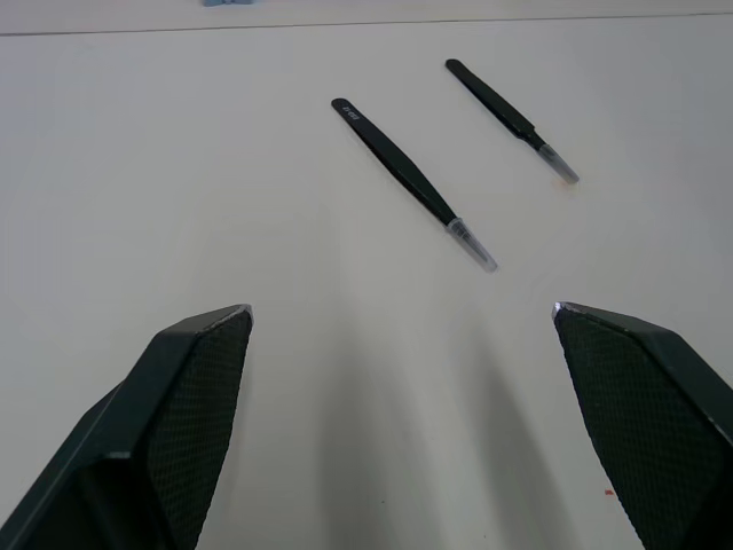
Point <328, 411> is at a depth of 11.9 cm.
Comparing point <331, 227> with point <355, 386>, the object at greater depth is point <331, 227>.
Looking at point <423, 471> and point <136, 369>, what sits nearer the lens is point <136, 369>.
The camera is separated from point <313, 224> by 16.2 cm.
